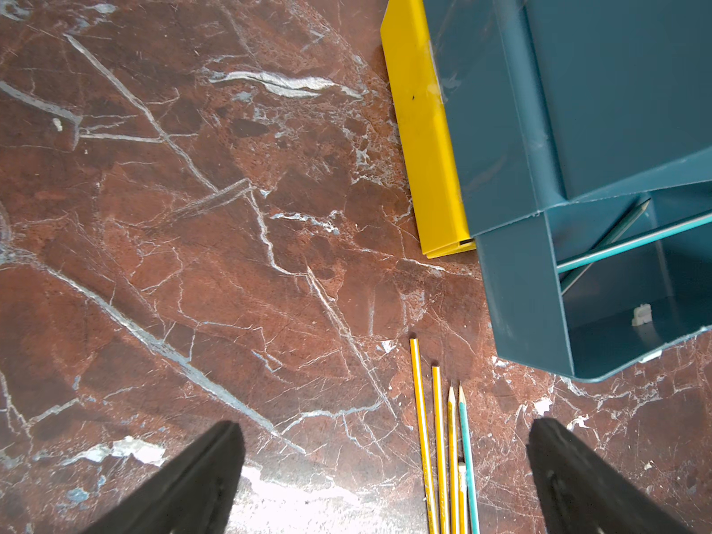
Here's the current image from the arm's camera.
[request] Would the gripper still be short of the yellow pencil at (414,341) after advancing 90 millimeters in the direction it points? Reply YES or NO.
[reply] YES
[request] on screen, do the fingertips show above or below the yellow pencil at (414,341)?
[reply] Below
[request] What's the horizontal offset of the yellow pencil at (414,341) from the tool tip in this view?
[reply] Right 27 millimeters
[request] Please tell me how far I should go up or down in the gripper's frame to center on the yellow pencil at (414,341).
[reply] Down 87 millimeters
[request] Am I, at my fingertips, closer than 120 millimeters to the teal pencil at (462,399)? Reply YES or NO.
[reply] NO
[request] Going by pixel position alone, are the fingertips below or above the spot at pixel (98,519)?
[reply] Above
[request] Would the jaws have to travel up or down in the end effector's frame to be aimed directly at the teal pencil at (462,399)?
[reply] Down
